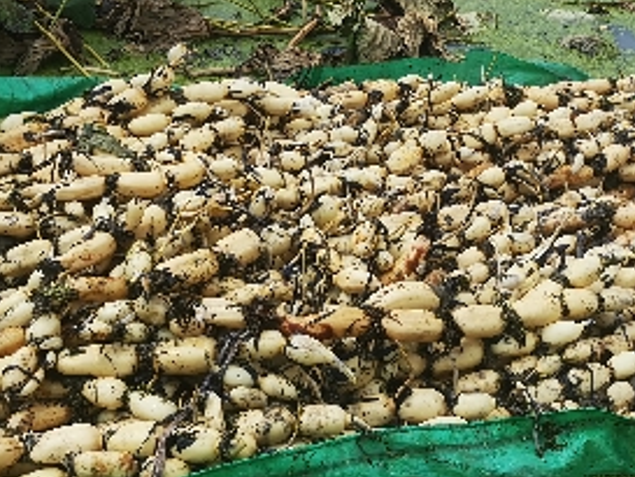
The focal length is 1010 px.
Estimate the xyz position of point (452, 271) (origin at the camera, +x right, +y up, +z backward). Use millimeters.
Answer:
(260, -62, -1948)

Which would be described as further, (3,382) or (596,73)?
(596,73)

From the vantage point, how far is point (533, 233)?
6.86ft

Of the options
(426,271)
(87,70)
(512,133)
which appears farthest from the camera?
(87,70)

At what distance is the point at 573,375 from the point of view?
1.77 metres

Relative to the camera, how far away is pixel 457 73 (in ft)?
8.90

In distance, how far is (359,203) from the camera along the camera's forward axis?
210 centimetres

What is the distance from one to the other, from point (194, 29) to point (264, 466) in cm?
170

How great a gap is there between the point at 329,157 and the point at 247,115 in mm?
238

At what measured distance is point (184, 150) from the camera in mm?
2185

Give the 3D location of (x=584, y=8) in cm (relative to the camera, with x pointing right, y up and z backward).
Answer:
(91, 78, -332)

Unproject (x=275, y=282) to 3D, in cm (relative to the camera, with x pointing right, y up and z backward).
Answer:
(-7, -8, -182)

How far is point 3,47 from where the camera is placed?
276cm

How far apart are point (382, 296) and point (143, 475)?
1.61 feet

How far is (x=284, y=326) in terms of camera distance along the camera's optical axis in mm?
1758

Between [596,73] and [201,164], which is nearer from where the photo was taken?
[201,164]

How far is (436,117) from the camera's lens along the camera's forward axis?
7.98 ft

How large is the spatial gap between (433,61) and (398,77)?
0.11 metres

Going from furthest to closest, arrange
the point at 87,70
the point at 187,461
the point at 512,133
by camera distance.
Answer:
the point at 87,70 > the point at 512,133 > the point at 187,461

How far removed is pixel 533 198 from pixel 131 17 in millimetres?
1360

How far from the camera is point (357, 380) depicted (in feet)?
5.78

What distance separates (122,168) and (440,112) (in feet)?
2.61
